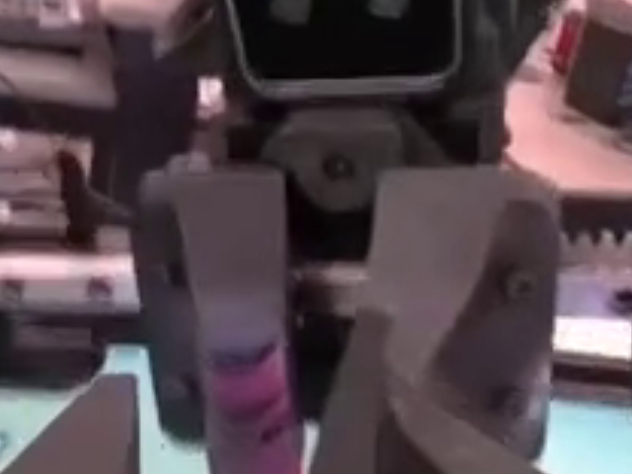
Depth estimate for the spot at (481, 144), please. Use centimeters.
20.4
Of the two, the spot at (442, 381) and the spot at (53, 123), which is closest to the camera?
spot at (442, 381)
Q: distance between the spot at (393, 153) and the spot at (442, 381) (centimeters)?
4.7
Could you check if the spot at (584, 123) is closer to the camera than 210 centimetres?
No
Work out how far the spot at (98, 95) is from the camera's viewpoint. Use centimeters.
95.4
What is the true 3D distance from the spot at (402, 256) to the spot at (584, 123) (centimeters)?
495.0
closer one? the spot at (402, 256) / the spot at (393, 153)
spot at (402, 256)
